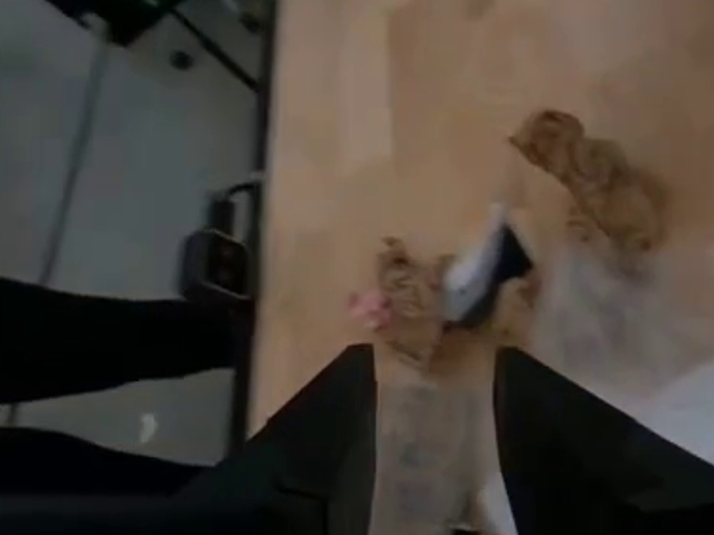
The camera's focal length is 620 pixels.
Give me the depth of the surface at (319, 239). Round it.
17 inches
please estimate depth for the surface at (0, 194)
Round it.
122 inches
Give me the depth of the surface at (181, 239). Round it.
76 inches
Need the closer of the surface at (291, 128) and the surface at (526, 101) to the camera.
the surface at (526, 101)
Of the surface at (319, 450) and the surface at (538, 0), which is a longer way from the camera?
the surface at (538, 0)
